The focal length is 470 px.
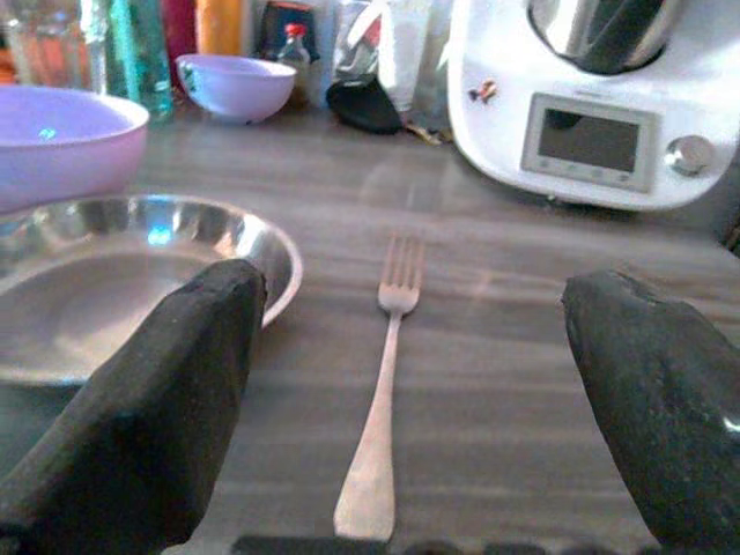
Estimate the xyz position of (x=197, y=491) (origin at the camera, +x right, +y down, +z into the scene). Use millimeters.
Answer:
(-26, 33, 70)

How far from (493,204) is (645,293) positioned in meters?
0.38

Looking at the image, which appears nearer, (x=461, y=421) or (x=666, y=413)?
(x=666, y=413)

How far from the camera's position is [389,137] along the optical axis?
2.024 feet

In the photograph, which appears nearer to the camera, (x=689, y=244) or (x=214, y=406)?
(x=214, y=406)

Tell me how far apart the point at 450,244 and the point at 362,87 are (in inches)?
13.17

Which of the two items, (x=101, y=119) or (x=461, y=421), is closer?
(x=461, y=421)

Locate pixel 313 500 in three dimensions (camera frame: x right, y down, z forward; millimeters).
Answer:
(-20, 80, 162)

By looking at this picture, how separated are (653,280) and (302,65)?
1.668ft

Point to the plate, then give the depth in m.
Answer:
[117,279], 0.247 m

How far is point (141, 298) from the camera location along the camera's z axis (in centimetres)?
24.0

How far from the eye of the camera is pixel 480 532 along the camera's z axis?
160mm

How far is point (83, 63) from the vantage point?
0.41 m

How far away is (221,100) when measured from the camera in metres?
0.53

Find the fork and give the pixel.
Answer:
(382,404)

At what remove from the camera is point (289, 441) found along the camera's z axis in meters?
0.18

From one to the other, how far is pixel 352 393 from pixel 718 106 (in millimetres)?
473

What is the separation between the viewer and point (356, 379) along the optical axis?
0.710 ft

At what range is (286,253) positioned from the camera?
0.24 m
